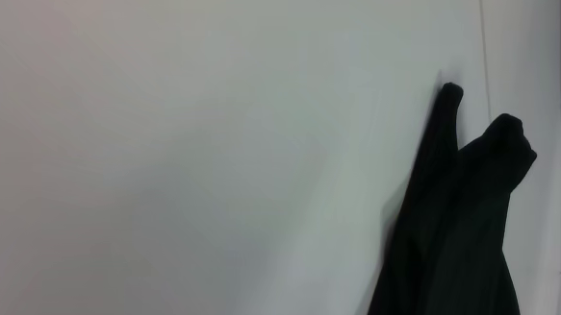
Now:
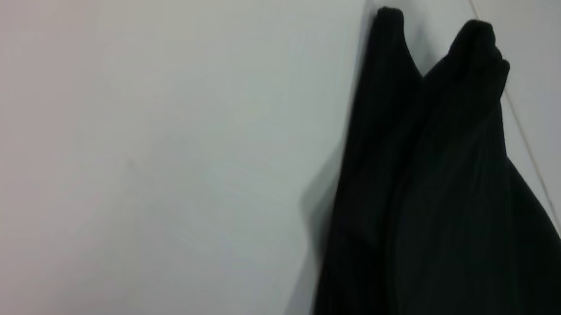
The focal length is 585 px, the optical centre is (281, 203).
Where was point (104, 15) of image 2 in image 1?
[321, 25]
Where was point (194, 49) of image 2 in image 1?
[354, 69]
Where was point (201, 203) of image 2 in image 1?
[336, 184]
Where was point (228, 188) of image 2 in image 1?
[349, 181]
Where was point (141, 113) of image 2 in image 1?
[323, 103]
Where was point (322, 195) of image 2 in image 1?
[391, 213]
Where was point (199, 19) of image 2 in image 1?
[359, 49]
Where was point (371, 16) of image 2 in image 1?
[438, 88]
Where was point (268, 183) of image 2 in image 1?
[368, 189]
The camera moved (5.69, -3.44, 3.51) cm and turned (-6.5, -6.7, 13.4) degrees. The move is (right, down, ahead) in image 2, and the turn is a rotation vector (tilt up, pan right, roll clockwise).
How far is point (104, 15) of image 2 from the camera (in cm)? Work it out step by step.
In image 1: (321, 25)
Lens distortion: small
Corrected for the turn = (321, 25) rotated by (6.5, 6.7, -13.4) degrees = (340, -65)
Parallax in x = 340 − 104 = 236 px
Pixels from centre = 340 − 281 = 59 px
Depth = (focal length × move right − pixels from centre × move ahead) ÷ parallax = (585 × 5.69 − 59 × 3.51) ÷ 236 = (3328.65 − 207.09) ÷ 236 = 3121.56 ÷ 236 = 13.2 cm
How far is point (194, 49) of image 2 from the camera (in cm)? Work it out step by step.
In image 1: (354, 69)
Lens distortion: small
Corrected for the turn = (354, 69) rotated by (6.5, 6.7, -13.4) degrees = (385, -28)
Parallax in x = 385 − 194 = 191 px
Pixels from centre = 385 − 281 = 104 px
Depth = (focal length × move right − pixels from centre × move ahead) ÷ parallax = (585 × 5.69 − 104 × 3.51) ÷ 191 = (3328.65 − 365.04) ÷ 191 = 2963.61 ÷ 191 = 15.5 cm
